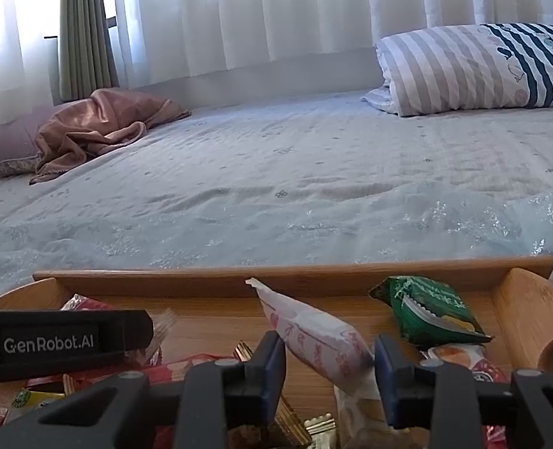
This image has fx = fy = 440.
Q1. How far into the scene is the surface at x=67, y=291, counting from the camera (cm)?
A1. 32cm

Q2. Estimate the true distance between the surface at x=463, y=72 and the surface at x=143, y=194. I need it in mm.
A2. 720mm

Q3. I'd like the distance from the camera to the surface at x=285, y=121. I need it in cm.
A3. 102cm

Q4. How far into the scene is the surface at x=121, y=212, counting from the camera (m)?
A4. 0.53m

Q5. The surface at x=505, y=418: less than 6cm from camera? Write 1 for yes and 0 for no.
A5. 0

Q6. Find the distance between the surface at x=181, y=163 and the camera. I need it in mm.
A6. 768mm

